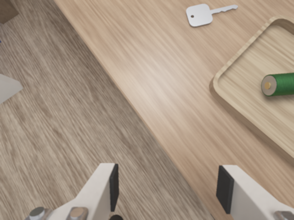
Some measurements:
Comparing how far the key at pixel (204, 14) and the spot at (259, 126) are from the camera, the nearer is the spot at (259, 126).
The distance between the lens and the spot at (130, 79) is 17 cm.
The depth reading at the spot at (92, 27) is 19 cm.
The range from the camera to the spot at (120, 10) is 19 cm.
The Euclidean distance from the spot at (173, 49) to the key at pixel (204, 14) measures 6 cm.
